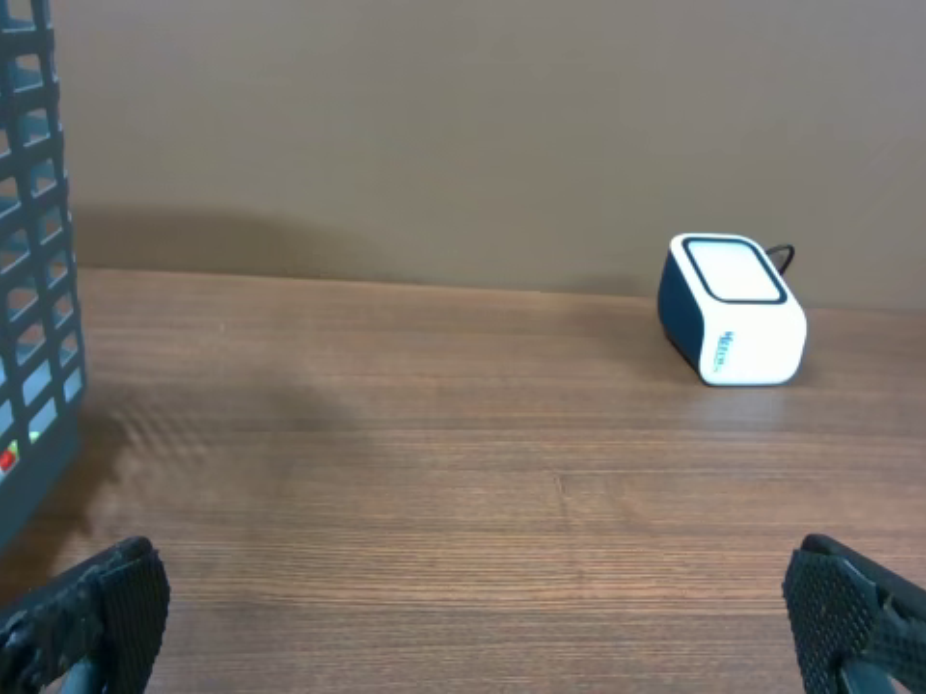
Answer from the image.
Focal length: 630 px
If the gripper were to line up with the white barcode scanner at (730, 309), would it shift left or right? right
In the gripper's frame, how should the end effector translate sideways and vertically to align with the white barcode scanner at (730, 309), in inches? right: 7.6, then down: 4.4
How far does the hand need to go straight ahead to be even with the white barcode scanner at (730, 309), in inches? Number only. 14.7
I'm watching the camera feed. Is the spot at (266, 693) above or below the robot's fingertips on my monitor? below
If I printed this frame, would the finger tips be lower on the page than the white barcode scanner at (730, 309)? yes
